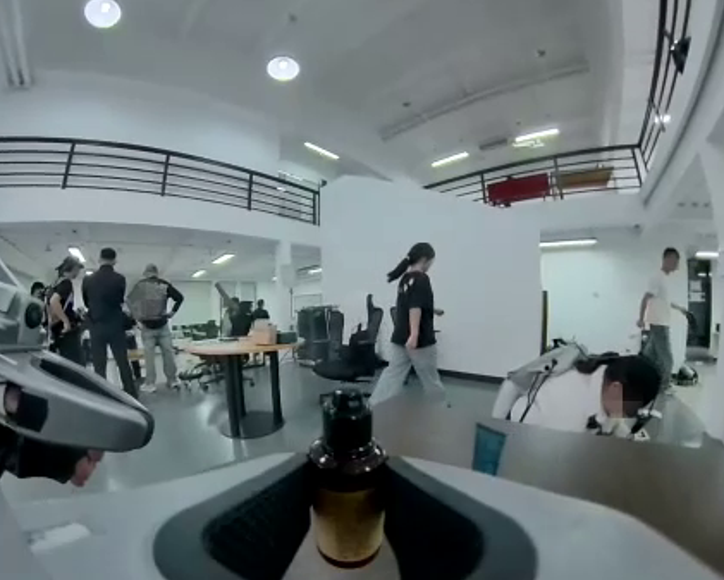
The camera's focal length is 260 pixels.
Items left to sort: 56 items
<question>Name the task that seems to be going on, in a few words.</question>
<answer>Picking up or moving a small bottle</answer>
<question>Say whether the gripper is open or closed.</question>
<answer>Closed around an object</answer>
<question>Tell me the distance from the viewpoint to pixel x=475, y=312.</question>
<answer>3.27 metres.</answer>
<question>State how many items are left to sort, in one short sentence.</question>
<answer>There are 56 items left to sort.</answer>
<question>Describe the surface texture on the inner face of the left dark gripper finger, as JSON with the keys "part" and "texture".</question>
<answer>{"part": "left gripper finger", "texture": "ridged or bumpy"}</answer>
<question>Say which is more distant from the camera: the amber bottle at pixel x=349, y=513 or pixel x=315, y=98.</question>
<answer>Pixel x=315, y=98.</answer>
